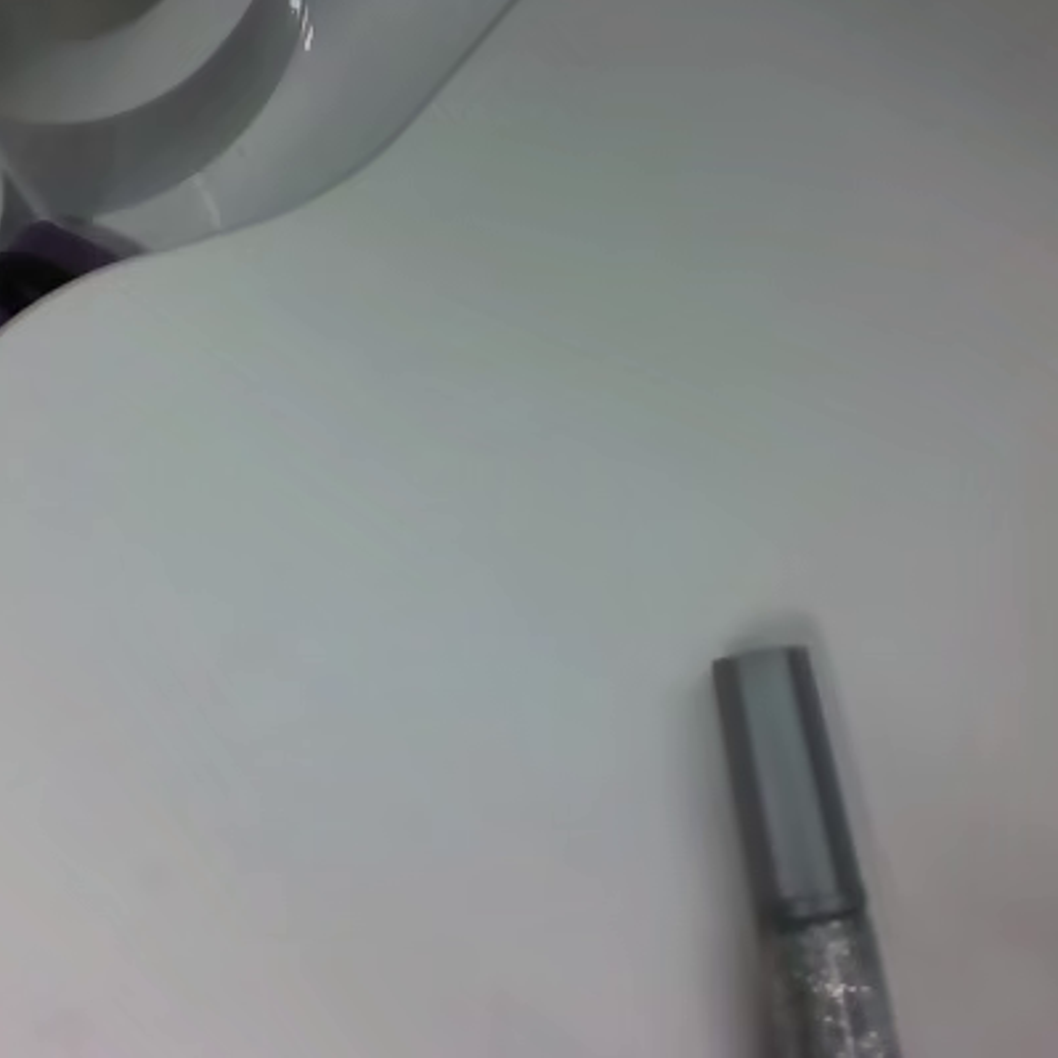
Judging from the image, the grey cap is about 3.4 centimeters long.
To grasp the grey cap, the gripper must open about 1.3 centimeters.
The grey cap sits 20.0 centimeters from the camera.
